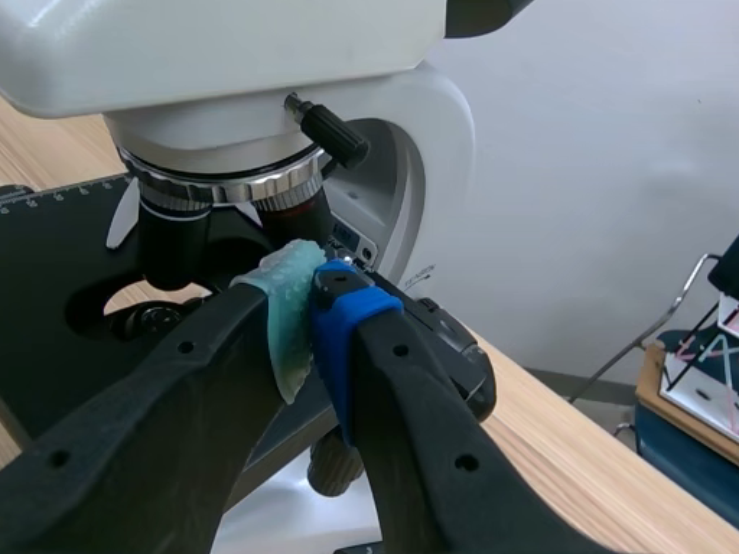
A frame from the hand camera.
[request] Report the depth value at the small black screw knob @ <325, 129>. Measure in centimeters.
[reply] 14
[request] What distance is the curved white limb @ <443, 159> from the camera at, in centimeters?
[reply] 22
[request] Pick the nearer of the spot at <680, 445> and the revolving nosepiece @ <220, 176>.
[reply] revolving nosepiece @ <220, 176>
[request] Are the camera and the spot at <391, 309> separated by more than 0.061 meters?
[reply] yep
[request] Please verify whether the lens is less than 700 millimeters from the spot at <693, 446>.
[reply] nope
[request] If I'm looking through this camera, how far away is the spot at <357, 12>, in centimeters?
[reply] 13
